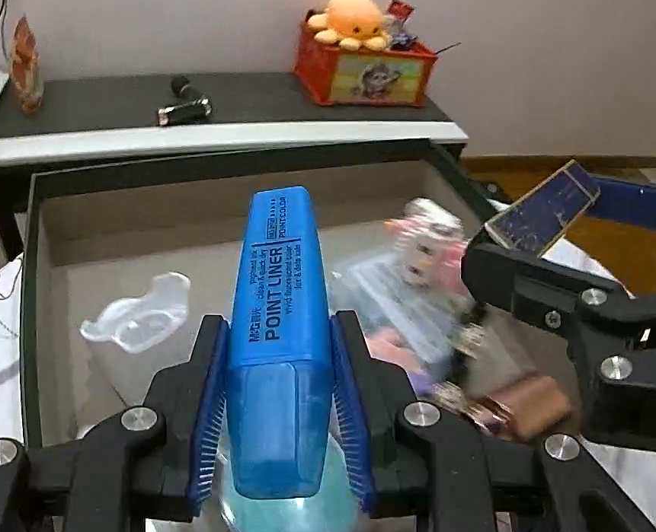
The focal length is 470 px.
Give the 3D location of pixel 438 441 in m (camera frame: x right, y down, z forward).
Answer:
(0.019, 0.029, 0.073)

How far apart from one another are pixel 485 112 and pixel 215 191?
158.2 centimetres

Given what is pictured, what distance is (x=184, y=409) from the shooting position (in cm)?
8.1

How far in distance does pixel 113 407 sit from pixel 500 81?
170.2cm

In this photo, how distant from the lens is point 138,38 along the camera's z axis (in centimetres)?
101.2

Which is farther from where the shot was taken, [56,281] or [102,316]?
[56,281]

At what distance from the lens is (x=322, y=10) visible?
3.745 feet

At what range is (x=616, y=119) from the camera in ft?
6.478

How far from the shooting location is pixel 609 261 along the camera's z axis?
5.290ft

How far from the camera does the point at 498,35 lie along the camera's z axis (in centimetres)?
140.0

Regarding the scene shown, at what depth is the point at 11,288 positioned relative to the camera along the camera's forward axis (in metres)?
0.240

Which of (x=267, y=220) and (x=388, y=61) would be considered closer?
(x=267, y=220)

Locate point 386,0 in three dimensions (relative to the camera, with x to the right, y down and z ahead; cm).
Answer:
(18.7, -75.0, 118.4)

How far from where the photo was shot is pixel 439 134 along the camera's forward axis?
3.738ft

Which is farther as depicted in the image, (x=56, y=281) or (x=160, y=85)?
(x=160, y=85)

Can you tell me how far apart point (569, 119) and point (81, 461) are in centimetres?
220.1

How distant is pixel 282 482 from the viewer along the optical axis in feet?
0.301

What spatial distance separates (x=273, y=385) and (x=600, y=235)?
1.993 metres

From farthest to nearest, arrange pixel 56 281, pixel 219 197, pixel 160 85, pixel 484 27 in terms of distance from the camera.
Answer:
pixel 484 27 → pixel 160 85 → pixel 219 197 → pixel 56 281

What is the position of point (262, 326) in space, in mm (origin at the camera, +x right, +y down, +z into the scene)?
(-15, 15, 111)

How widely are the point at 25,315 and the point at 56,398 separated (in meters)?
0.044

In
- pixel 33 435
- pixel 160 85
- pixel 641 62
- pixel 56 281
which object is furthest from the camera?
pixel 641 62

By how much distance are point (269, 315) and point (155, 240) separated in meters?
0.197
